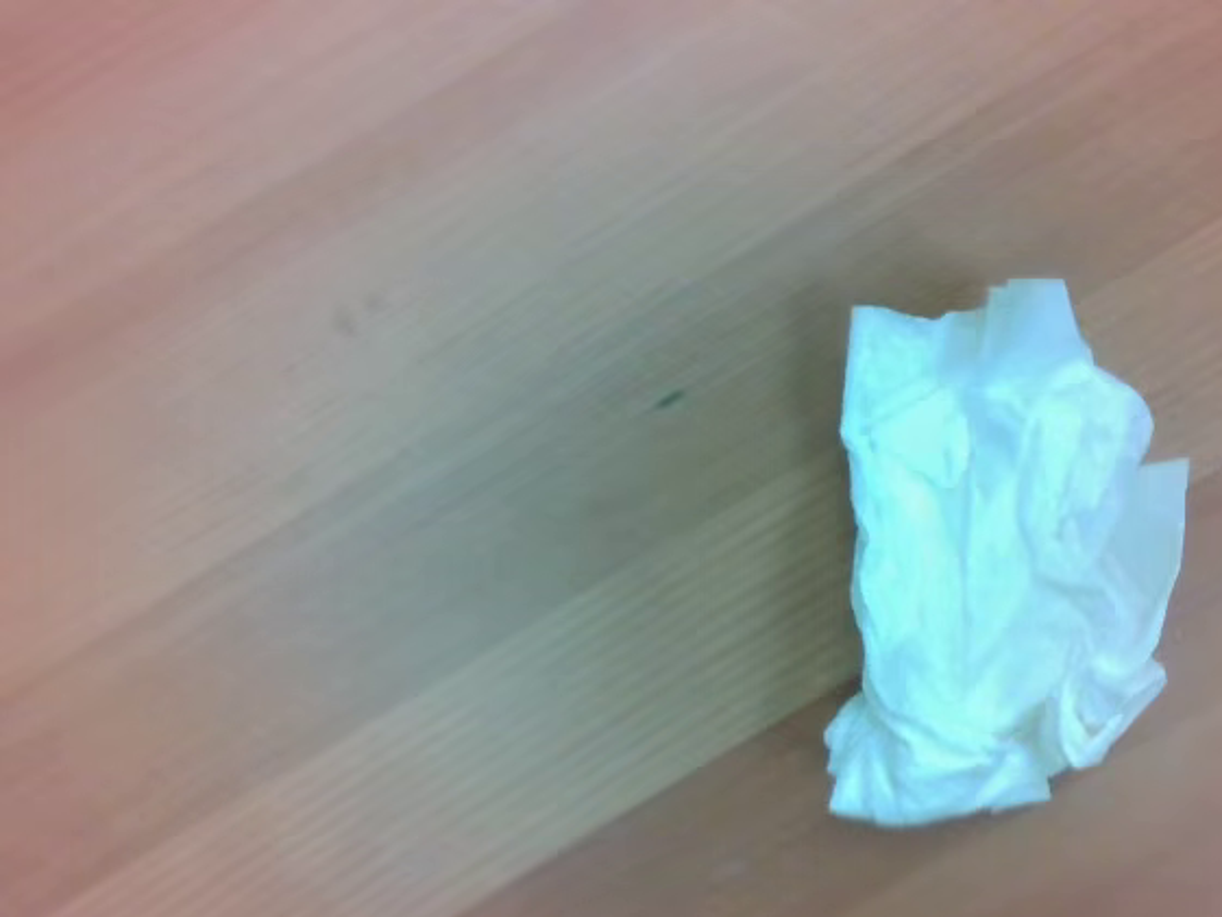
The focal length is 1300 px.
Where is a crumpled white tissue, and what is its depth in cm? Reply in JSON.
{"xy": [998, 593], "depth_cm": 21.6}
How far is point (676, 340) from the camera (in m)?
0.247
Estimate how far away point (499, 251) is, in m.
0.245
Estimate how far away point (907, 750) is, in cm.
22.2
